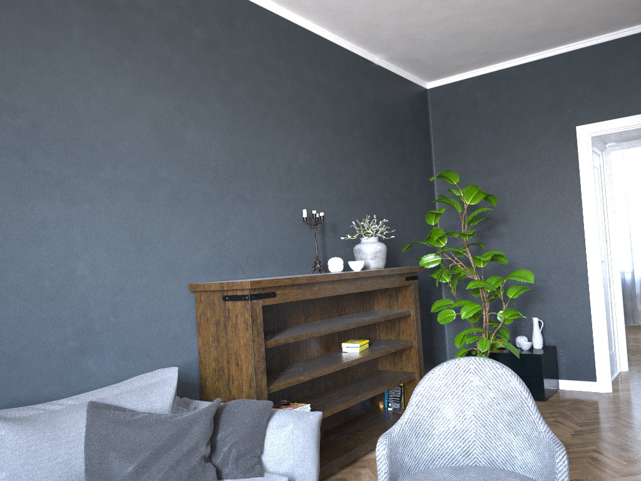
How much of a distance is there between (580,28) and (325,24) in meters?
2.10

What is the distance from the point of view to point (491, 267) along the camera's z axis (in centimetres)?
528

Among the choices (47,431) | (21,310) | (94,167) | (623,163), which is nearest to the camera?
(47,431)

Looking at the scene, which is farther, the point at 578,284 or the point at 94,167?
the point at 578,284

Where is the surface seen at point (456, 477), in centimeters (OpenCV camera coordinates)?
(50, 83, 202)

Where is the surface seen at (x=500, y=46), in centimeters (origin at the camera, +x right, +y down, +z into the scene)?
(154, -174, 475)

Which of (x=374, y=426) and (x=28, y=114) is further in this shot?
(x=374, y=426)

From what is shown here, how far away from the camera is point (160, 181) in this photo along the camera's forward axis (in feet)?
9.48

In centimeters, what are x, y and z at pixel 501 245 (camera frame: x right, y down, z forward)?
(170, -3, 522)

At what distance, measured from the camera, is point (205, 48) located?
321cm

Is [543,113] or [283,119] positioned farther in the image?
[543,113]

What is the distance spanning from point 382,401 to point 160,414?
8.45 feet

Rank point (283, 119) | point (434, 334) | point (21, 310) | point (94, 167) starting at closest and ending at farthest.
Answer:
point (21, 310) < point (94, 167) < point (283, 119) < point (434, 334)

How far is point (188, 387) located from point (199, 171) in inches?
46.7

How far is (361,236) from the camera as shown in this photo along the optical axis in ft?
14.5

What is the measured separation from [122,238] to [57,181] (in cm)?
40

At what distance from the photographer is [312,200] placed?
12.9ft

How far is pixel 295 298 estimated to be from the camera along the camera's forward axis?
3.04m

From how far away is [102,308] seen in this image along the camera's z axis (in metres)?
2.58

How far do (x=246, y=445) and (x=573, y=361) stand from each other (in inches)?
144

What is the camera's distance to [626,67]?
4585 millimetres

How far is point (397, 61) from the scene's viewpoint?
4.96 meters

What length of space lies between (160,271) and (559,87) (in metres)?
3.89
